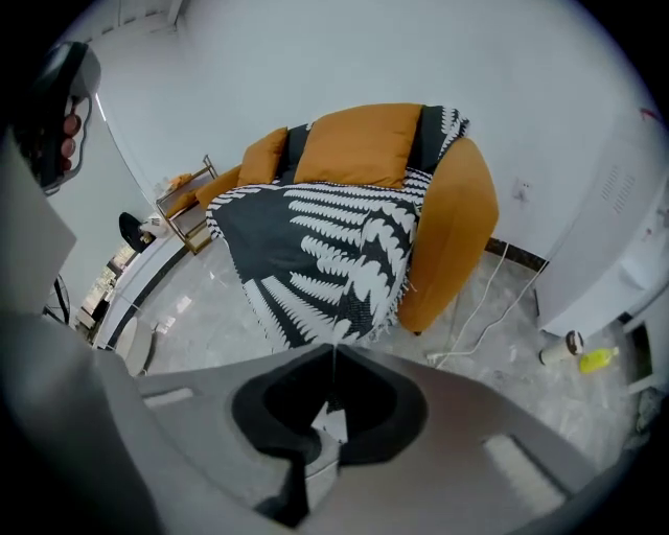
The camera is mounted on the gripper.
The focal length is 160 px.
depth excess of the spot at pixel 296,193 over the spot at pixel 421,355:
15 cm
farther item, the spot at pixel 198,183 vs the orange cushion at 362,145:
the spot at pixel 198,183
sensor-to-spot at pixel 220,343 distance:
64 cm
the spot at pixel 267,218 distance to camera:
56 cm
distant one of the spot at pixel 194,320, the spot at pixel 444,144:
the spot at pixel 194,320
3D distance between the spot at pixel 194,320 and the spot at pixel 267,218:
84 cm
